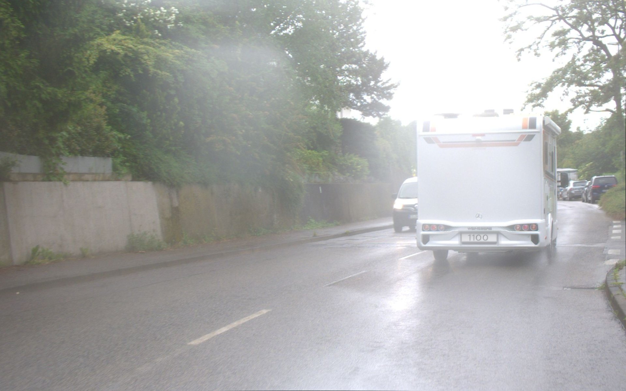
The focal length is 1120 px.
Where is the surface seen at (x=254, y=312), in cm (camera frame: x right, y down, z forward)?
(-66, 140, 1296)

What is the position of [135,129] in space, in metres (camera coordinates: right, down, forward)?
(-4.03, -1.42, 25.70)

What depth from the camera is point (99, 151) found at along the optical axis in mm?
23617

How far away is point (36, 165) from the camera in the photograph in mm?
20782

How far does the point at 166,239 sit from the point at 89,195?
120 inches

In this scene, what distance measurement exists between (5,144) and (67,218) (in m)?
2.45

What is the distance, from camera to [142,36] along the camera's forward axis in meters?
25.8

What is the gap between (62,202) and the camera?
824 inches

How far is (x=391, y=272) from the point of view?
18.3m

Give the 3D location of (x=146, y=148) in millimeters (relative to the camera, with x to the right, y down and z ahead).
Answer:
(-3744, -975, 25510)

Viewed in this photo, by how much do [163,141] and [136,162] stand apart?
1.31m

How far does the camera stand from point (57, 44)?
17.4 m

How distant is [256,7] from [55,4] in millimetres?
15245

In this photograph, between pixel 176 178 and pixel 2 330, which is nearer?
pixel 2 330

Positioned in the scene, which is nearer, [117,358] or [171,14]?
[117,358]

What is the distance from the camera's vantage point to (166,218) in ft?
83.4

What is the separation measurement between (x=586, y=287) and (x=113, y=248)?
10423 millimetres

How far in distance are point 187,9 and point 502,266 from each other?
1199cm

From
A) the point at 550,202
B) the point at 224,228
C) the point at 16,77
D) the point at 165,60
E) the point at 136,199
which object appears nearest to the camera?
the point at 16,77

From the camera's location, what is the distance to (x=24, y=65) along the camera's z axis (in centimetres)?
1558

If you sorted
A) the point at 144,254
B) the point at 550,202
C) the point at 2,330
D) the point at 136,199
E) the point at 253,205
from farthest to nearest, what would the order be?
the point at 253,205 > the point at 136,199 > the point at 144,254 > the point at 550,202 > the point at 2,330

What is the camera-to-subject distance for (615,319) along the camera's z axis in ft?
40.0

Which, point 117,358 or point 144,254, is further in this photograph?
point 144,254
